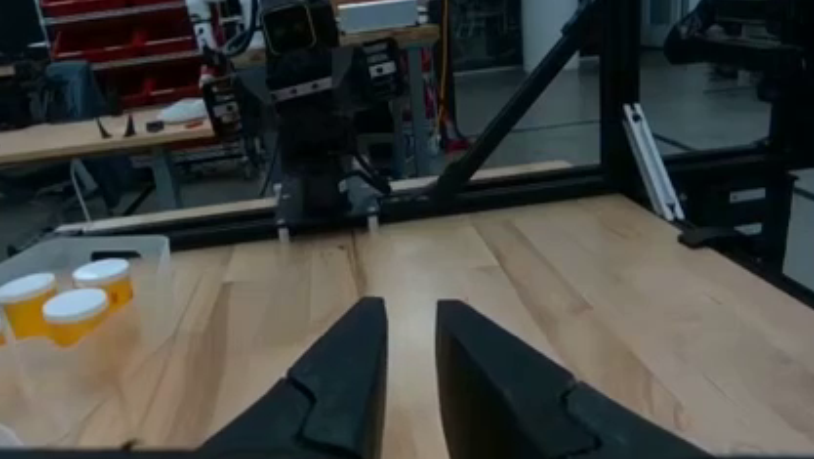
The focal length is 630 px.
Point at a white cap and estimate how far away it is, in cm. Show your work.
Location: (79, 305)
Endpoints: (43, 306), (108, 306)
Size in pixels = 108 - 43 = 65 px
Real size: about 4.9 cm
Depth = focal length * real size / size in pixels = 630 * 4.9 / 65 = 47.5 cm
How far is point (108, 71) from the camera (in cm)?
386.3
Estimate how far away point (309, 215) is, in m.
0.763
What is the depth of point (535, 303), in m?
0.536
